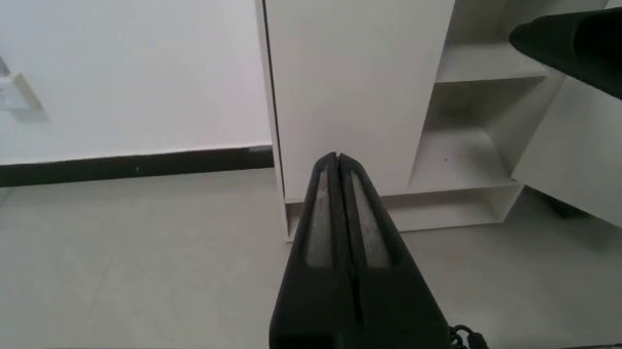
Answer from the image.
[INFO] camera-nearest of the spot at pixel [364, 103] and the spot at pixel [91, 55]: the spot at pixel [364, 103]
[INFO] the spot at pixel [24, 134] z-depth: 679 mm
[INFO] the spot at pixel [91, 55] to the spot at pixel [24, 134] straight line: 249 mm
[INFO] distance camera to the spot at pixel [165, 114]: 687 mm
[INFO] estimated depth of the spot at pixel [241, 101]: 689 mm
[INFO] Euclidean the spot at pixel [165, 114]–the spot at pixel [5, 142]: 343 mm
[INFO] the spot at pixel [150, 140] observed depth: 721 mm
